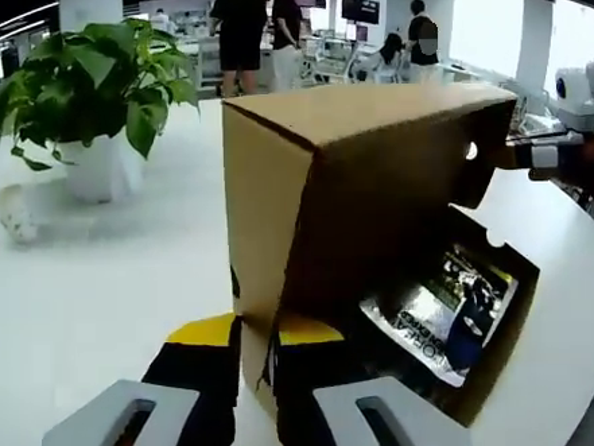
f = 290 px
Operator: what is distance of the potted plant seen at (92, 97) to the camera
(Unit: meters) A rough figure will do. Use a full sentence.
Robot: The depth of the potted plant seen at (92, 97) is 0.26 m.
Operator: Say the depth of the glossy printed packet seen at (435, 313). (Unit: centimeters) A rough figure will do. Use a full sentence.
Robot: The camera sees the glossy printed packet seen at (435, 313) at a depth of 23 cm.
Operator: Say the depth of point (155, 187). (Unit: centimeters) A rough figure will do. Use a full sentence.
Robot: From where the picture was taken, point (155, 187) is about 45 cm away.
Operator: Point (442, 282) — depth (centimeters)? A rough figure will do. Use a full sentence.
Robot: The distance from the camera to point (442, 282) is 25 cm.
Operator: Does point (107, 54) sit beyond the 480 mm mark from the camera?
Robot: no
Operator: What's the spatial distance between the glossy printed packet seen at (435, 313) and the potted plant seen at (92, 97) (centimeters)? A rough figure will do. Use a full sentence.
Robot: distance from the glossy printed packet seen at (435, 313) to the potted plant seen at (92, 97) is roughly 45 cm
